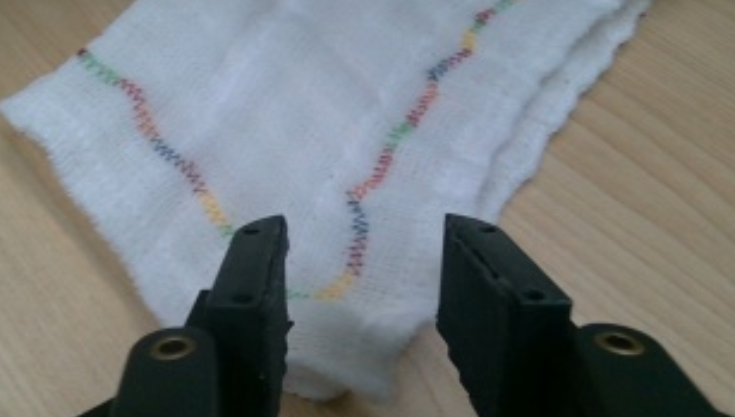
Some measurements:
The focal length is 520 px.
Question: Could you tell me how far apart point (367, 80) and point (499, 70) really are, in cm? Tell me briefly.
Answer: The estimated distance from point (499, 70) to point (367, 80) is 4.8 cm.

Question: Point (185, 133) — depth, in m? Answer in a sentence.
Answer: In this image, the depth of point (185, 133) is roughly 0.166 m.

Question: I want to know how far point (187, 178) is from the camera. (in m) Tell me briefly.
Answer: Point (187, 178) has a depth from the camera of 0.158 m.

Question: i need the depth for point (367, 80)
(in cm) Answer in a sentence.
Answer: The estimated depth of point (367, 80) from the camera is 18.7 cm.

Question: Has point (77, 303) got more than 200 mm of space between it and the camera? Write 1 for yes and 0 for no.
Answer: 0

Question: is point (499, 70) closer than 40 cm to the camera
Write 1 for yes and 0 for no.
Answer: 1

